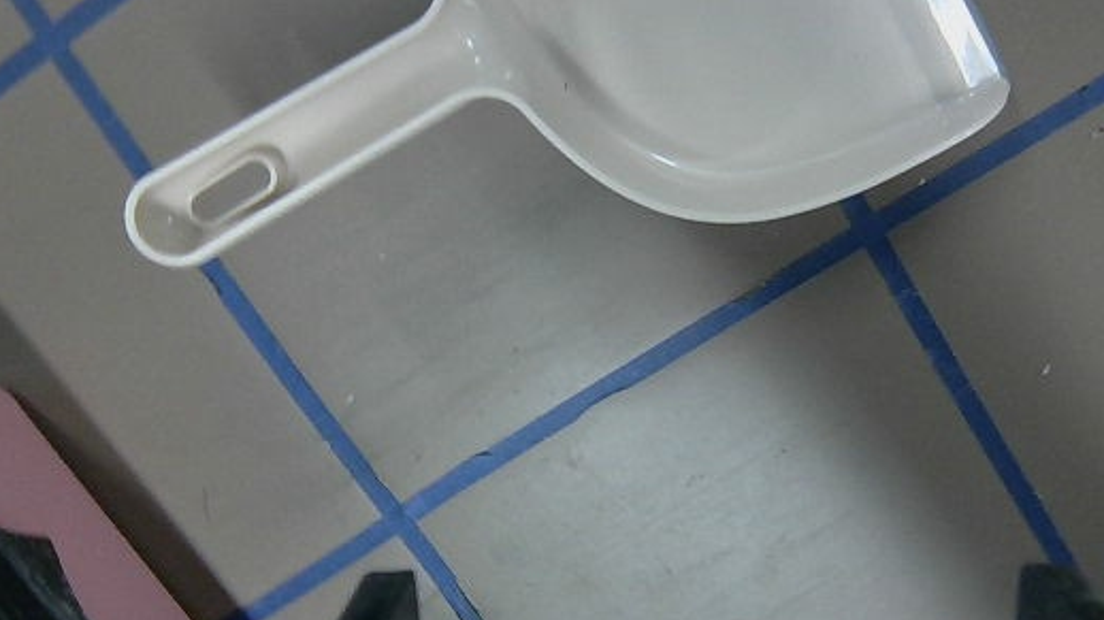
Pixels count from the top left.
**For a 3 inches opening, is the handle narrow enough?
[a] Yes
[b] No**
[a]

**What's the end-to-end length of the handle?
[a] 2 inches
[b] 3 inches
[c] 8 inches
[d] 5 inches**
[d]

**Estimate the camera's range to the handle.
[a] 13 inches
[b] 24 inches
[c] 7 inches
[d] 46 inches**
[a]

